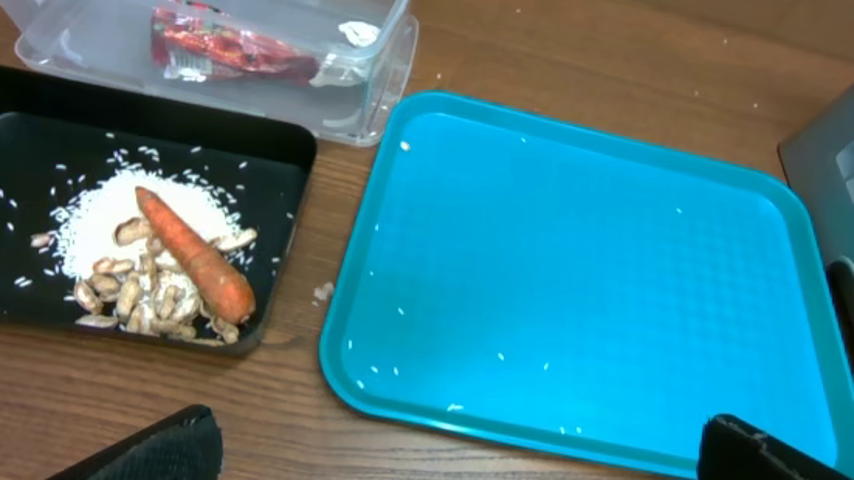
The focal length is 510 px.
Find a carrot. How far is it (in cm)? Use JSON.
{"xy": [199, 262], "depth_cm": 33.3}
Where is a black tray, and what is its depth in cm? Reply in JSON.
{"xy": [11, 99], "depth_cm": 38.9}
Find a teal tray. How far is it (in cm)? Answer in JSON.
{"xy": [585, 270], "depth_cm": 42.0}
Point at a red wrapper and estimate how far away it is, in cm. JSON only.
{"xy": [220, 45], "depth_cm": 42.2}
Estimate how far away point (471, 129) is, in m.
0.475
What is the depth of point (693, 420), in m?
0.374
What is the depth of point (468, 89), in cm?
50.6
